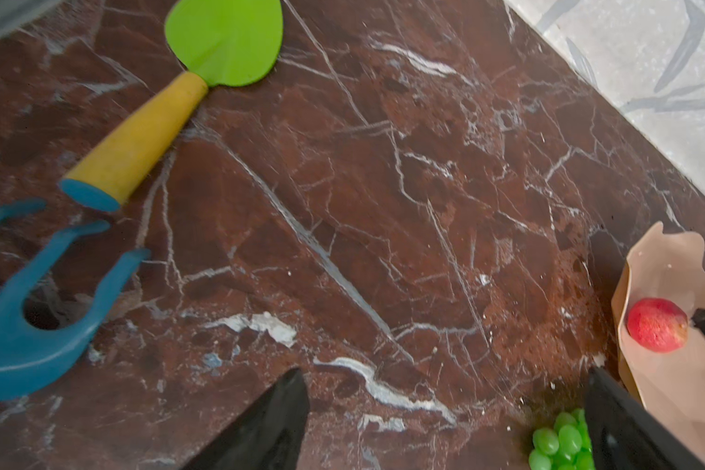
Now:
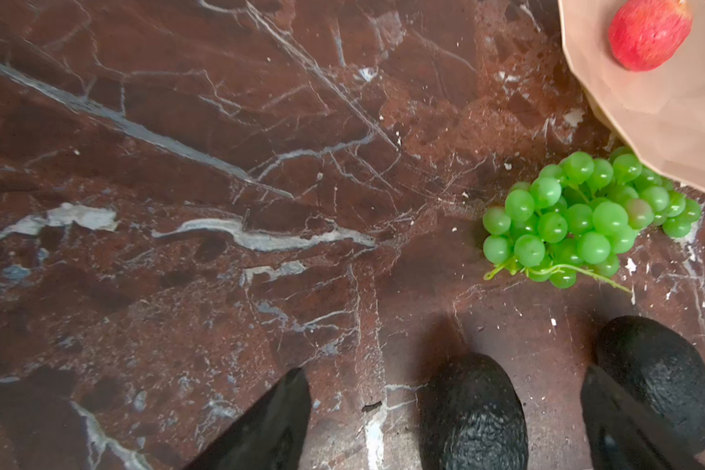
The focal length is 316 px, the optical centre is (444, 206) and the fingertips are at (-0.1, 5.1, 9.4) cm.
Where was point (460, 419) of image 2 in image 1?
out of view
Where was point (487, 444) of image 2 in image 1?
out of view
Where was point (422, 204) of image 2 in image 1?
[493, 399]
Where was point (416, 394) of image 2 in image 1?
out of view
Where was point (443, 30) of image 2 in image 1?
[535, 263]
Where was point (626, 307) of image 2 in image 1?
out of view
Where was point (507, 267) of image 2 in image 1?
out of view
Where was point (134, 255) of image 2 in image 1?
[296, 374]
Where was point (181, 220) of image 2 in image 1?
[336, 355]
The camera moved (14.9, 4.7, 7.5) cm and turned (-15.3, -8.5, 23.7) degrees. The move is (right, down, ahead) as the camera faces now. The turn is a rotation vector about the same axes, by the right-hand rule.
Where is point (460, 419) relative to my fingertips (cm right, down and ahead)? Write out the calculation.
Match in image 1: out of view, so can't triangulate
Depth by eye ~ 15.7 cm
Right of the camera ~ 0.8 cm
Down from the camera ~ 9.9 cm
Offset = (right, down, depth) - fingertips = (0.8, 9.9, 15.7) - (-0.1, 5.1, 9.4) = (0.9, 4.8, 6.3) cm
Between the fingers? no
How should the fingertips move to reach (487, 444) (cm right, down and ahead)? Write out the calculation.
Match in image 1: out of view, so can't triangulate
Depth by eye ~ 15.5 cm
Right of the camera ~ 2.1 cm
Down from the camera ~ 10.9 cm
Offset = (right, down, depth) - fingertips = (2.1, 10.9, 15.5) - (-0.1, 5.1, 9.4) = (2.2, 5.8, 6.1) cm
Between the fingers? no
